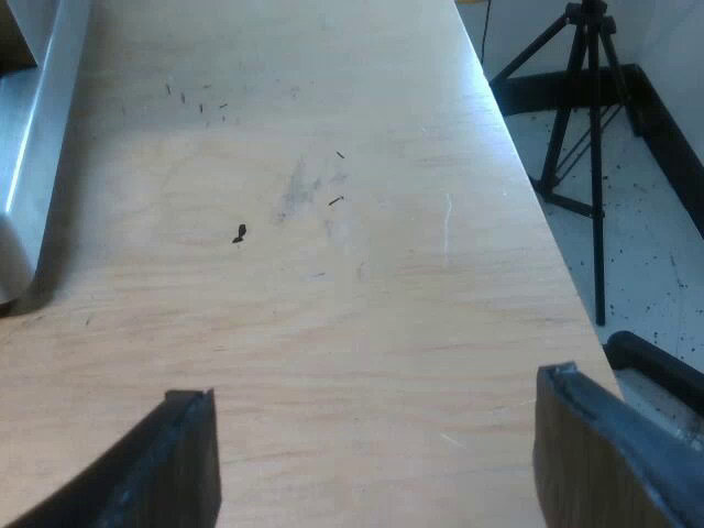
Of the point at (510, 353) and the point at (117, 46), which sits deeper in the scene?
point at (117, 46)
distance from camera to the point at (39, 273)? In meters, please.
0.349
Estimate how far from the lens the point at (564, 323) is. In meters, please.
0.318
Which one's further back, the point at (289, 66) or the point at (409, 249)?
point at (289, 66)
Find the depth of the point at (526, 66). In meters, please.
1.494
